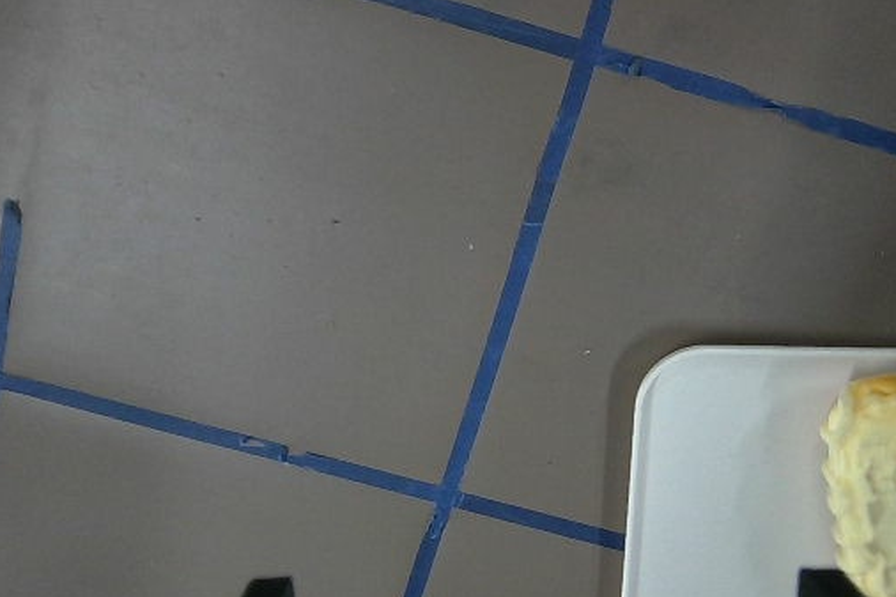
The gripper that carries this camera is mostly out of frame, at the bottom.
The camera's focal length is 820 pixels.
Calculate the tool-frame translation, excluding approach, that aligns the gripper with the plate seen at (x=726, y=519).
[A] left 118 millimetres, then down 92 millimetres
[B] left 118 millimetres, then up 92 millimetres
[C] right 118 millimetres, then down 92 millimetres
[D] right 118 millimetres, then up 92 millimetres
C
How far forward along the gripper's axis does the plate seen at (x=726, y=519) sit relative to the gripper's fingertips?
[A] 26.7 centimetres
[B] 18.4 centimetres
A
